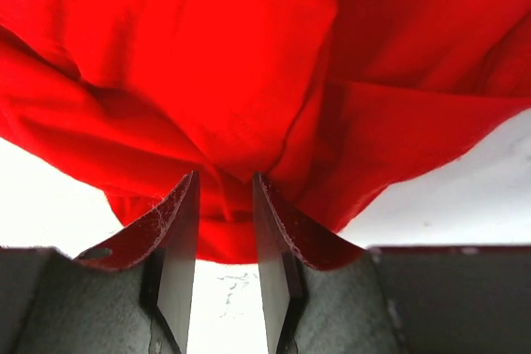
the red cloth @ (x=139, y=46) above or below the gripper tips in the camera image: above
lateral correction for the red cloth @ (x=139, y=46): left
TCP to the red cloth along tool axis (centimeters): 4.1
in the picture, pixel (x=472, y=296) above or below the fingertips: below
